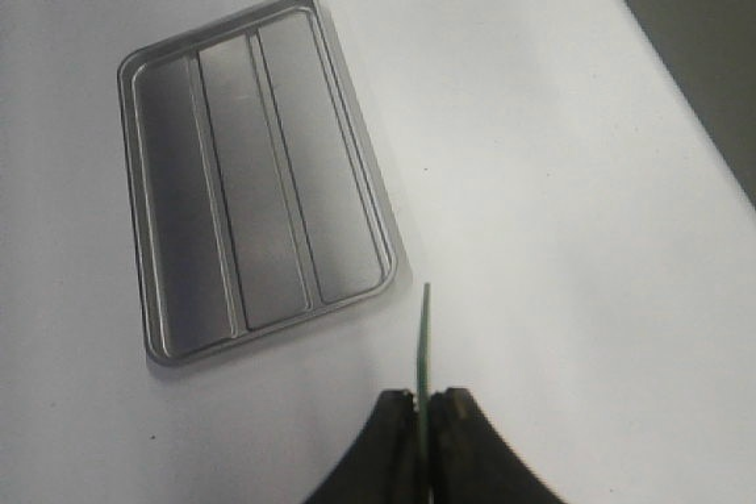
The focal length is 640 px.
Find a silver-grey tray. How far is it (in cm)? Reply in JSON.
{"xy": [260, 204], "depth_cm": 38.7}
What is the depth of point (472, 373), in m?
0.33
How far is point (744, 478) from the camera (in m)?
0.28
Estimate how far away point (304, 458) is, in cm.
32.5
